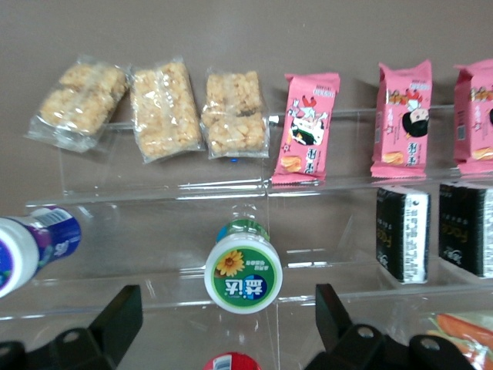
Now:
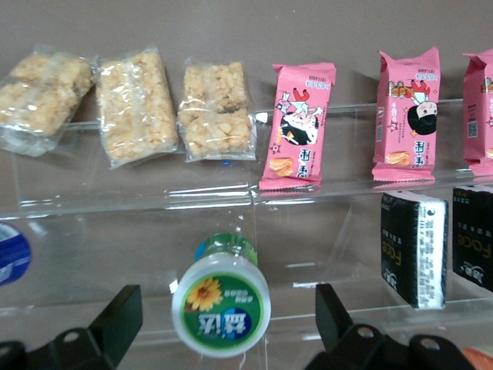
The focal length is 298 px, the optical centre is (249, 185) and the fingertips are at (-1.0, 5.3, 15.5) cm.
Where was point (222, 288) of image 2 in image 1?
[244, 258]
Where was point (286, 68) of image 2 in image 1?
[297, 78]
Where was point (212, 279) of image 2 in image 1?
[237, 251]
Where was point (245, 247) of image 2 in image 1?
[260, 230]
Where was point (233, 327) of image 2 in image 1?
[252, 289]
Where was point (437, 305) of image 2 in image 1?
[420, 280]
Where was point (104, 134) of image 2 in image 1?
[137, 134]
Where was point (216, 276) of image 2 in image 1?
[240, 249]
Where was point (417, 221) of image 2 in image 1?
[404, 210]
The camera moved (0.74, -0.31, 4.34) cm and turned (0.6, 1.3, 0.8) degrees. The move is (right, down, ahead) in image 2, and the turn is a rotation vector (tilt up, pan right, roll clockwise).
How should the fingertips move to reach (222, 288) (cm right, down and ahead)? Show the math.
In image 1: (244, 258)
Lens distortion: small
With the camera's turn undone = (244, 258) rotated by (-0.6, -1.3, -0.8) degrees = (238, 261)
Parallax in y = 261 - 288 = -27 px
Pixels from centre = 261 - 185 = 76 px
Depth = (focal length * move down - pixels from centre * move ahead) / parallax = (298 * (-0.31) - 76 * 4.34) / (-27) = (-92.38 - 329.84) / (-27) = -422.22 / (-27) = 15.6 cm
Right of the camera = (x - centre x) * depth / focal length = (222 - 249) * 15.6 / 298 = -1.4 cm
Down from the camera = (y - centre y) * depth / focal length = (288 - 185) * 15.6 / 298 = 5.4 cm
From the fingertips = (right, down, depth) - fingertips = (-1.4, 5.4, 15.6) - (-1.0, 5.3, 15.5) = (-0.4, 0.1, 0.1) cm
If I closed now, would that point be between the fingertips? yes
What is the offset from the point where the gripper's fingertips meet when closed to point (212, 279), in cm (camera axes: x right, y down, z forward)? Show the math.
In image 1: (237, 251)
Lens distortion: small
With the camera's turn undone = (237, 251) rotated by (-0.6, -1.3, -0.8) degrees = (231, 255)
Parallax in y = 255 - 279 = -24 px
Pixels from centre = 255 - 185 = 70 px
Depth = (focal length * move down - pixels from centre * move ahead) / parallax = (298 * (-0.31) - 70 * 4.34) / (-24) = (-92.38 - 303.8) / (-24) = -396.18 / (-24) = 16.5 cm
Right of the camera = (x - centre x) * depth / focal length = (212 - 249) * 16.5 / 298 = -2.0 cm
Down from the camera = (y - centre y) * depth / focal length = (279 - 185) * 16.5 / 298 = 5.2 cm
From the fingertips = (right, down, depth) - fingertips = (-2.0, 5.2, 16.5) - (-1.0, 5.3, 15.5) = (-1.0, -0.1, 1.0) cm
If I closed now, would that point be between the fingertips? maybe
